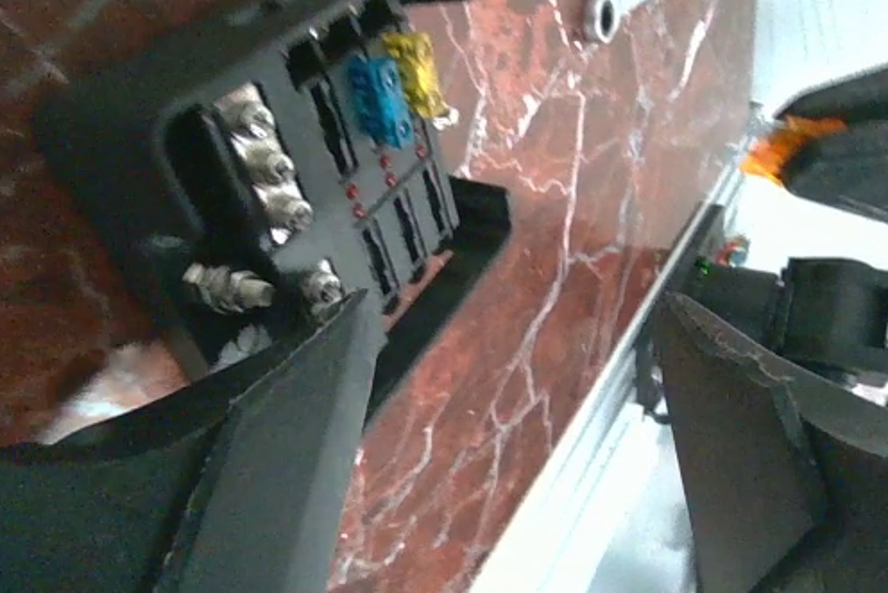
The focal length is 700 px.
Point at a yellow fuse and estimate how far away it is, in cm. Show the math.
Location: (412, 49)
Edge pixels: (404, 32), (428, 118)
Apparent span = sqrt((428 - 404)^2 + (118 - 32)^2) = 89 px
Real span ≈ 2.0 cm
Distance from the camera = focal length * real span / apparent span = 700 * 2.0 / 89 = 15.7 cm
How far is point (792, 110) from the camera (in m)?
0.132
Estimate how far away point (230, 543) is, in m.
0.080
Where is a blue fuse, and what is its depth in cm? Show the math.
Location: (384, 115)
Edge pixels: (370, 57), (392, 146)
Apparent span = sqrt((392 - 370)^2 + (146 - 57)^2) = 92 px
Real span ≈ 1.9 cm
Distance from the camera = focal length * real span / apparent span = 700 * 1.9 / 92 = 14.5 cm
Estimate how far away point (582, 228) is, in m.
0.338
